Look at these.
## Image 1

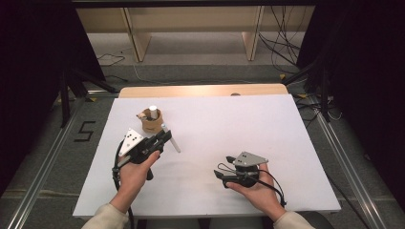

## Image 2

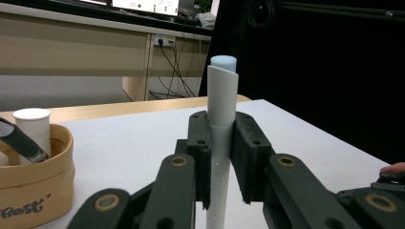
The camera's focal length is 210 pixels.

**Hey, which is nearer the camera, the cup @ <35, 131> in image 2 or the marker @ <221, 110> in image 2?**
The marker is the nearer one.

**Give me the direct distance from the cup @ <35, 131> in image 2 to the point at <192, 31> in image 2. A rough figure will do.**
Roughly 111 cm.

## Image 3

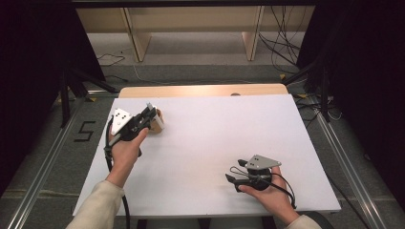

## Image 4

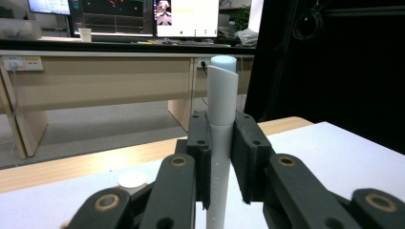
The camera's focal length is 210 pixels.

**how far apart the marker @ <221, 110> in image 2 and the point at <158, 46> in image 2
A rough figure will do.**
Roughly 163 cm.

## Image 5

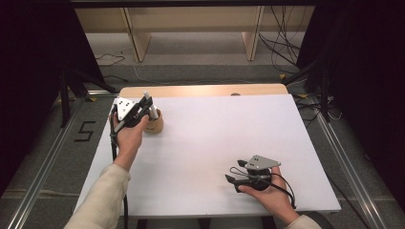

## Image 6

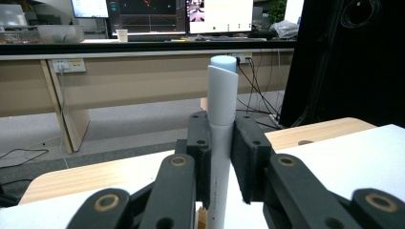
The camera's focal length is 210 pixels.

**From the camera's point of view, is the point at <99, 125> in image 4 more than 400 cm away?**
no

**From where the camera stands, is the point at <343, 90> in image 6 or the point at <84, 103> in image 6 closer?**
The point at <343, 90> in image 6, by the look of it.

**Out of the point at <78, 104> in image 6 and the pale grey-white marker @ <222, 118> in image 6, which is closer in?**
the pale grey-white marker @ <222, 118> in image 6

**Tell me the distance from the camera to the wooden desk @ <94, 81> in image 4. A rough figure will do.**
Its depth is about 144 cm.

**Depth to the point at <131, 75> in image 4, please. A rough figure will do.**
I'd estimate 151 cm.

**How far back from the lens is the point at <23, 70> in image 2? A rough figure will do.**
It's about 130 cm away.

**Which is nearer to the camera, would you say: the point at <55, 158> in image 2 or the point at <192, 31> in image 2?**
That's the point at <55, 158> in image 2.

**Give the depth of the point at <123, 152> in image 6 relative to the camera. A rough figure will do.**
About 160 cm from the camera.

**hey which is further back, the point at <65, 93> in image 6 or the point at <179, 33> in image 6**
The point at <179, 33> in image 6 is more distant.

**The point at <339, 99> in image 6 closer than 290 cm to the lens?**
yes

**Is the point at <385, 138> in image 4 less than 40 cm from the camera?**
no

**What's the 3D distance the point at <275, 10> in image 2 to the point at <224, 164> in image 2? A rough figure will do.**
It comes to 131 cm.

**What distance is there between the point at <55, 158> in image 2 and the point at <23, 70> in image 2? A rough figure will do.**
Around 154 cm.

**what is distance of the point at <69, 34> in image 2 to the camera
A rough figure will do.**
131 cm from the camera.

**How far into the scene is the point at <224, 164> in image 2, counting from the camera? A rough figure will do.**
The camera is 11 cm from the point at <224, 164> in image 2.

